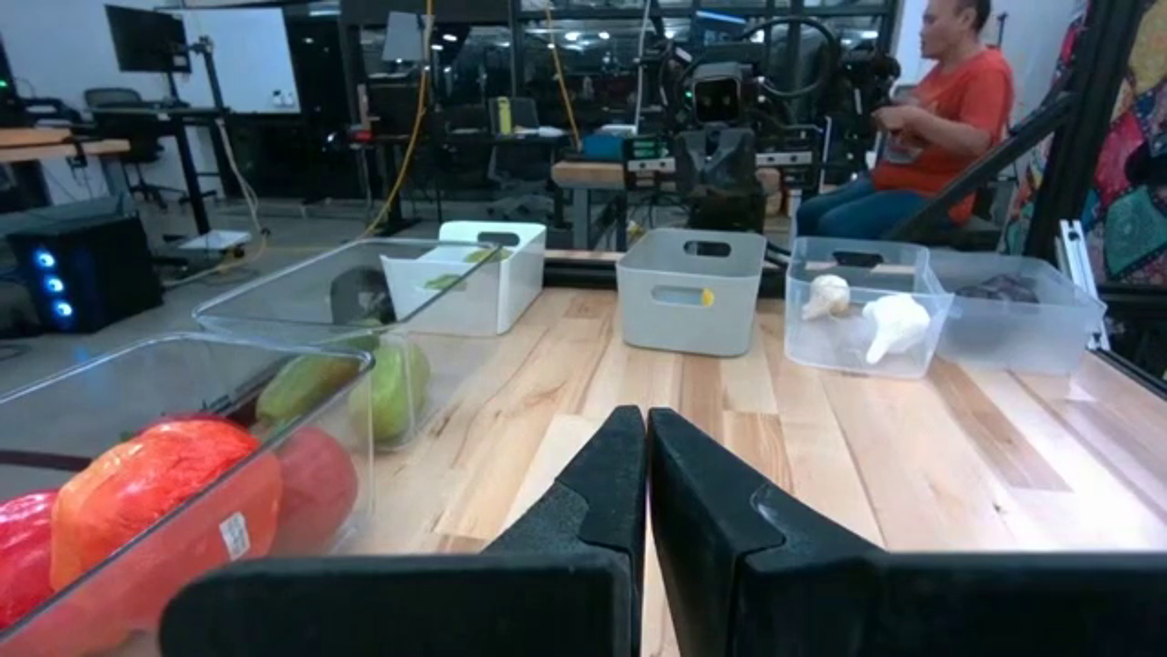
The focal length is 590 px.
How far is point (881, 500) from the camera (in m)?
0.370
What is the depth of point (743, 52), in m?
0.584
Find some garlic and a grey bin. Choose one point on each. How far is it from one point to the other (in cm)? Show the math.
Garlic: pixel (901, 318), depth ≈ 50.4 cm
Grey bin: pixel (662, 280), depth ≈ 54.0 cm
Offset in the image plane ≈ 20.4 cm
Depth offset = 54.0 − 50.4 = 3.6 cm
Distance = √(offset in the image plane² + depth offset²) = √(20.4² + 3.6²) = 20.7 cm
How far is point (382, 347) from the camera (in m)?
0.405
